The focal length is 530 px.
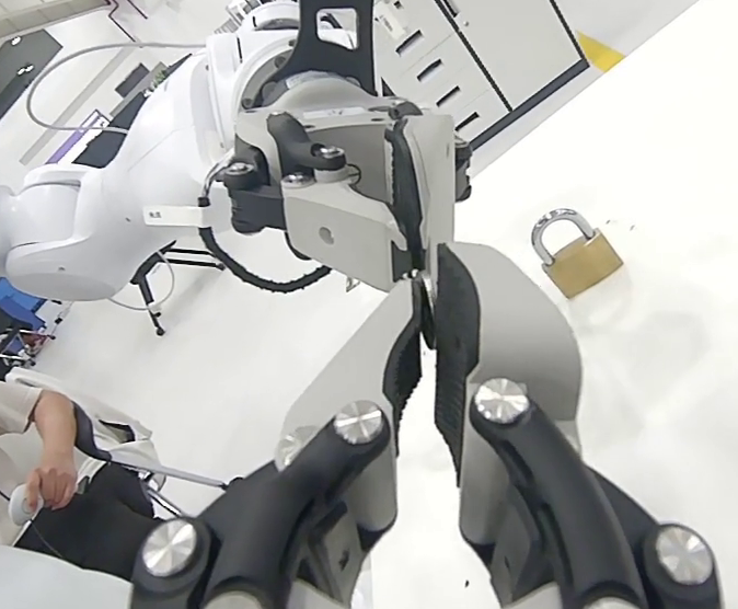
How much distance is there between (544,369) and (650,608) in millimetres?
39

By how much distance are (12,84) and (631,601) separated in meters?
7.37

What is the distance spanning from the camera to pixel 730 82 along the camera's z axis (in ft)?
1.17

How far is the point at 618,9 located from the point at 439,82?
1.16 m

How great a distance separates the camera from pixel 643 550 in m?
0.07

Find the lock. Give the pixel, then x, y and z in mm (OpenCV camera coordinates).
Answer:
[576,255], at (138, -32, 328)

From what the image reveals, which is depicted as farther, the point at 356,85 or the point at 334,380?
the point at 356,85

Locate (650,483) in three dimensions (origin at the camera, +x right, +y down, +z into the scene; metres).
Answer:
(0.133, 0.084, 0.235)

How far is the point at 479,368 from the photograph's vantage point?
3.73 inches

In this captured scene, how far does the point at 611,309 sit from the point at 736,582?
16.4 centimetres

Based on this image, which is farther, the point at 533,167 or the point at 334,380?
the point at 533,167

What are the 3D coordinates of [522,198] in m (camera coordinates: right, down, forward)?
(0.147, -0.098, 0.466)

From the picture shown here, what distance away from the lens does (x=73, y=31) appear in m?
5.79

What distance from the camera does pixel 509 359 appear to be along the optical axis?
92mm

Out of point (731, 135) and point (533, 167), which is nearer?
point (731, 135)

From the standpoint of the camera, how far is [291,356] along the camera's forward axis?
2.63 m

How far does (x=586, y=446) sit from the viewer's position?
0.27 metres

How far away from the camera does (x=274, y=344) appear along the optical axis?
2.83m
